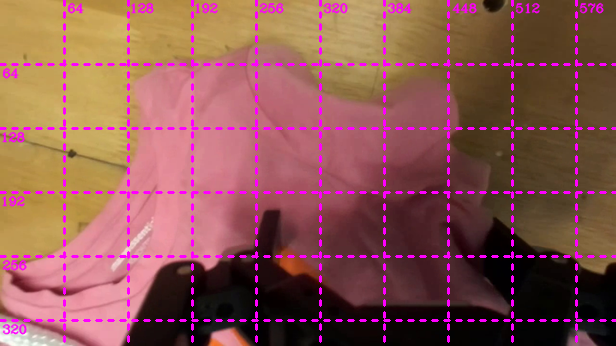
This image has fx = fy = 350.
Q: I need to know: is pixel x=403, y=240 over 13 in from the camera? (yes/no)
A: No
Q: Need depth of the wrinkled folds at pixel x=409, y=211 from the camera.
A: 6.3 in
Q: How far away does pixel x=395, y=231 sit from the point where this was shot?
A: 6.4 in
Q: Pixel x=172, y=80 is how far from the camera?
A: 6.7 in
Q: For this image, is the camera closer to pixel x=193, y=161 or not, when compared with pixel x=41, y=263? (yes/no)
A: Yes
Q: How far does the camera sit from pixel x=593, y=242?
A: 6.6 in
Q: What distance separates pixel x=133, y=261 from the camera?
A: 7.9 in
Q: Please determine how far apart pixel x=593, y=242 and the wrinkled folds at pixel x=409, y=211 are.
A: 3.6 in
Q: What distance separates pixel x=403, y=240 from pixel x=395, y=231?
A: 0.2 in
